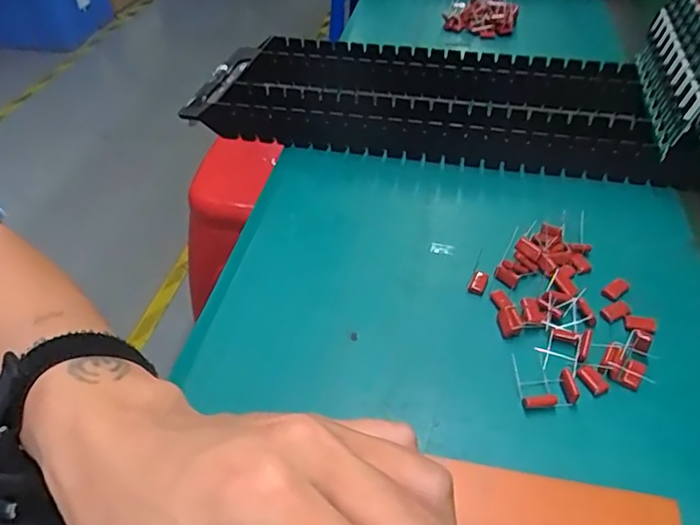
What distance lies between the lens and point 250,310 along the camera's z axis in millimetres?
338

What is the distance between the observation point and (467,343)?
314mm

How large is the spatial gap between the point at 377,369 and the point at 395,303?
0.150 feet

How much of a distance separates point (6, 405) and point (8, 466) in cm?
2.6

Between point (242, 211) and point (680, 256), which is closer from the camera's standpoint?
point (680, 256)

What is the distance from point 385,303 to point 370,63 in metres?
0.256

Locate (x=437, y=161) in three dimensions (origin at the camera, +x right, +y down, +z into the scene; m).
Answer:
(0.069, -0.079, 0.435)

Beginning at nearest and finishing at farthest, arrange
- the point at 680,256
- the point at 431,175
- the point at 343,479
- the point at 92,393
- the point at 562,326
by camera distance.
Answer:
the point at 343,479, the point at 92,393, the point at 562,326, the point at 680,256, the point at 431,175

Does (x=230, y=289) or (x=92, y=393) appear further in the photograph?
(x=230, y=289)

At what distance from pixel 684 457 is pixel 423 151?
0.888 ft

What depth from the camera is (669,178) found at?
39.7 centimetres

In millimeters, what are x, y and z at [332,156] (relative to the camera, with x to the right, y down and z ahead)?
(-14, -85, 451)

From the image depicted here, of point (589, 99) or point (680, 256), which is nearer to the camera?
point (680, 256)

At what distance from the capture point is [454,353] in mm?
311

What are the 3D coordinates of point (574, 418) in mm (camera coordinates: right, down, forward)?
(112, 78, 275)

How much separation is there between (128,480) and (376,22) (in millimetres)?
690

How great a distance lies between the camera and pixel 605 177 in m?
0.412

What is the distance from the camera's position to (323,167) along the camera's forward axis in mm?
445

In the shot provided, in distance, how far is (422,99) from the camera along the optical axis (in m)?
0.453

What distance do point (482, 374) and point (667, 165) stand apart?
0.221 metres

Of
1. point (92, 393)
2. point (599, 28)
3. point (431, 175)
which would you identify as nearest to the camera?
point (92, 393)

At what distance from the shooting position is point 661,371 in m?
0.286

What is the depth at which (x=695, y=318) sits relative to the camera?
1.014 ft
